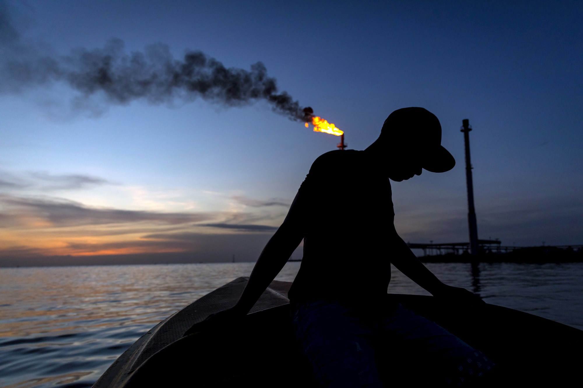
Prompt: What's nearer the camera in this picture, point x=346, y=331 or the baseball cap? Answer in a sentence.
Response: That's point x=346, y=331.

Prompt: the depth at the t-shirt? Answer in a sentence.
Response: The camera is 44.0 in from the t-shirt.

Prompt: For this image, is point x=321, y=207 less than 89 in away from the camera?
Response: Yes.

Prompt: How far off is the silhouetted man from whoever took this picture? Tell me briefly.
Response: Around 43.9 in.

Prompt: In the actual world, the silhouetted man located at x=363, y=266 is how far from the t-shirt located at x=345, y=229? Answer in a sentence.
Response: The distance is about 4.9 in.

Prompt: Along the viewing direction, how far away is point x=347, y=299? Tell me briefly.
Response: 42.3 in, roughly.

Prompt: Checking: how far is point x=370, y=214 from my camera right now? Answer in a sentence.
Response: That's 45.9 in.

Prompt: how far point x=370, y=214 from the baseball cap located at x=419, y=136
Tell me briefly.
Response: About 12.3 in apart.

